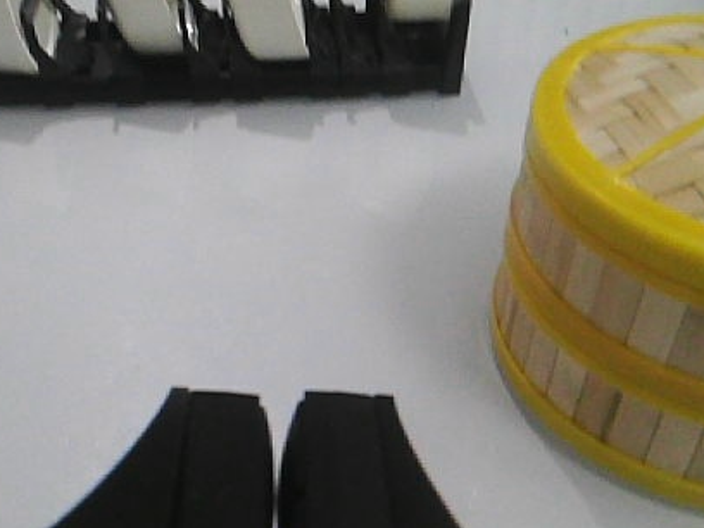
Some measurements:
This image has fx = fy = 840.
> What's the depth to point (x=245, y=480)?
94 millimetres
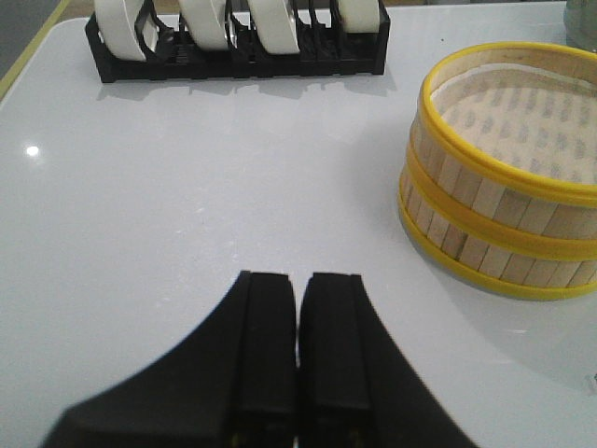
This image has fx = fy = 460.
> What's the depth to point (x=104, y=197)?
489 millimetres
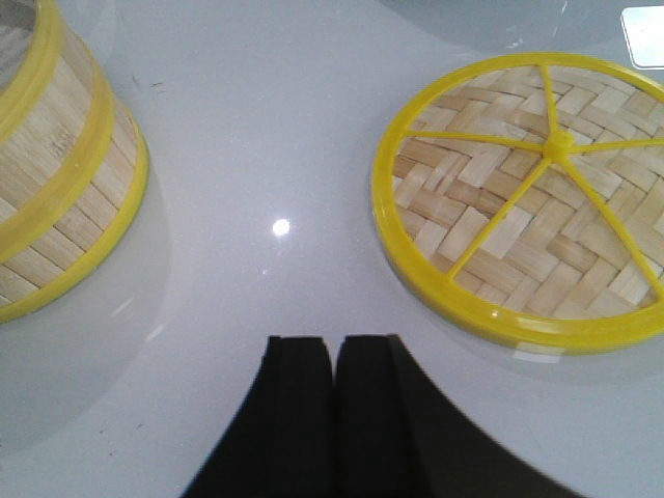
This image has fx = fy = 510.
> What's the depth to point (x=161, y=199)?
378 millimetres
